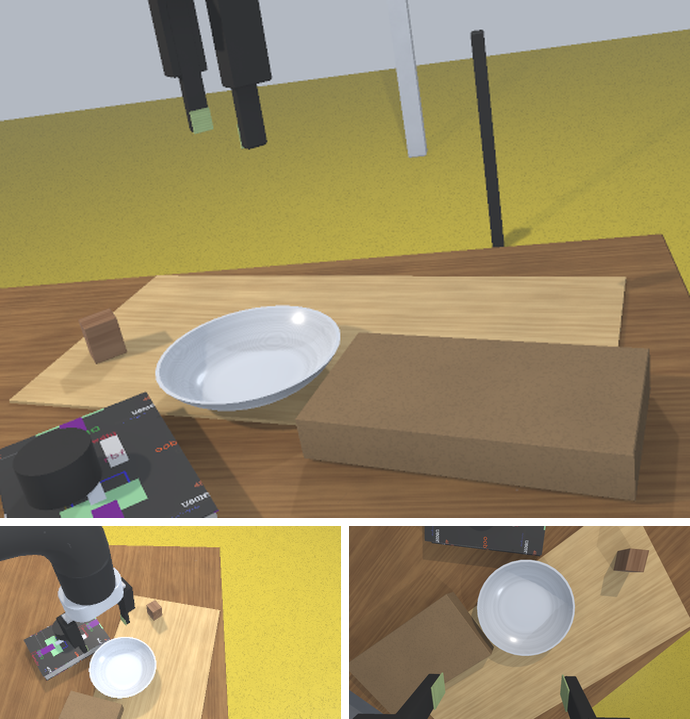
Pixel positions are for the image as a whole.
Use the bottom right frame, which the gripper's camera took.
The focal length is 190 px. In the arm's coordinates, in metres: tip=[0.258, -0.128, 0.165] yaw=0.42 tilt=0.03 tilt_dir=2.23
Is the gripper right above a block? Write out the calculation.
Block: pixel (631, 560)
Spot straight below the gripper: (513, 616)
Offset right in the picture ~ 0.164 m
Offset up in the picture ~ 0.091 m
Picture right, in the arm's axes = (cos(yaw), sin(yaw)) = (cos(0.42), sin(0.42)) = (0.913, 0.408)
Picture up, in the arm's axes = (-sin(yaw), cos(yaw)) = (-0.408, 0.913)
Move = offset right * picture right + offset up * picture up = 0.164 * (0.913, 0.408) + 0.091 * (-0.408, 0.913) = (0.113, 0.150) m
Goal = tip + move = (0.258, -0.128) + (0.113, 0.150) = (0.371, 0.022) m
Length of the move = sqrt(0.113**2 + 0.150**2) = 0.188 m
Lined up (within 0.02 m)? 0.188 >= 0.02, so no
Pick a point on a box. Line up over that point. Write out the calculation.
Box: pixel (421, 652)
Spot straight below the gripper: (513, 616)
Offset right in the picture ~ -0.146 m
Offset up in the picture ~ -0.056 m
Picture right, in the arm's axes = (cos(yaw), sin(yaw)) = (cos(0.42), sin(0.42)) = (0.913, 0.408)
Picture up, in the arm's axes = (-sin(yaw), cos(yaw)) = (-0.408, 0.913)
Move = offset right * picture right + offset up * picture up = -0.146 * (0.913, 0.408) + (-0.056) * (-0.408, 0.913) = (-0.110, -0.111) m
Goal = tip + move = (0.258, -0.128) + (-0.110, -0.111) = (0.148, -0.239) m
Length of the move = sqrt((-0.110)**2 + (-0.111)**2) = 0.156 m
Lined up before the move (within 0.02 m)? 0.156 >= 0.02, so no
